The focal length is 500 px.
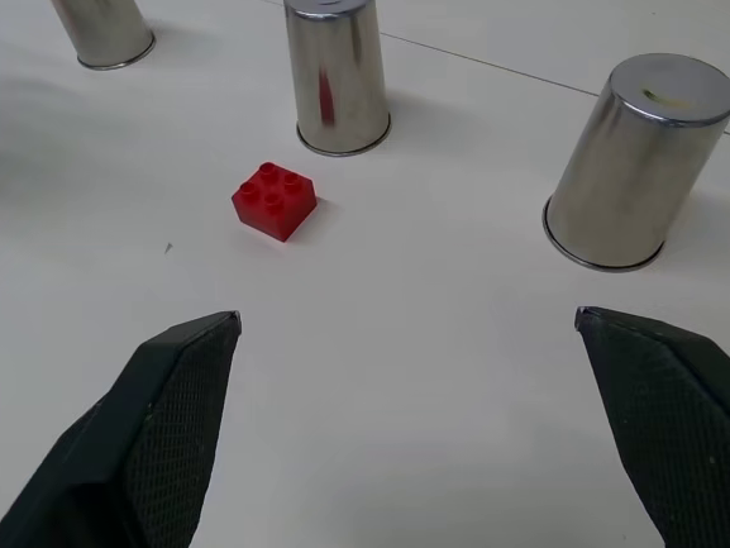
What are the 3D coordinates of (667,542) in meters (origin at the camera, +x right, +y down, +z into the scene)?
(0.044, 0.039, 0.072)

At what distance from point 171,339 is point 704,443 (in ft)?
0.257

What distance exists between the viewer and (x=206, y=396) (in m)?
0.082

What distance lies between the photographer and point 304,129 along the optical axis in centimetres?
30.3

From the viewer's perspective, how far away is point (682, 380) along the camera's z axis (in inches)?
2.77

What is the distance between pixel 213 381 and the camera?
8.6cm

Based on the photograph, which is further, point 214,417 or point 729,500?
point 214,417

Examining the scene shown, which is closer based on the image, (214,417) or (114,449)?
(114,449)

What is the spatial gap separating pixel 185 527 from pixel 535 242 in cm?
22.9

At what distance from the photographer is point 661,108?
0.197 m

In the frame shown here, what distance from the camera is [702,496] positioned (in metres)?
0.066

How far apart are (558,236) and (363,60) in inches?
5.41

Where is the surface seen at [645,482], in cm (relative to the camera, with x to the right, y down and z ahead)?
(4.4, 3.3, 7.8)

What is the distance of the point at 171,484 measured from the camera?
67 millimetres

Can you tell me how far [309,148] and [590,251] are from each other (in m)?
0.169

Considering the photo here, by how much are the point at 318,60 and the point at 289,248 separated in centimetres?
10.0

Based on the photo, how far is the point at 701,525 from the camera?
6.6 cm

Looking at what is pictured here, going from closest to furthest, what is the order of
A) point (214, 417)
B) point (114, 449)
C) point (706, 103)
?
point (114, 449) < point (214, 417) < point (706, 103)

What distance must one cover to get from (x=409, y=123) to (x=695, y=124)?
0.161 metres

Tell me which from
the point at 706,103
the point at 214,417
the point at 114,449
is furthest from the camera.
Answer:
the point at 706,103

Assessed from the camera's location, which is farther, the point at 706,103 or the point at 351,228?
the point at 351,228

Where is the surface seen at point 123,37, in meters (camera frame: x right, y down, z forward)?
(-0.178, -0.174, 0.365)

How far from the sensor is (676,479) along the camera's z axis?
2.79 inches
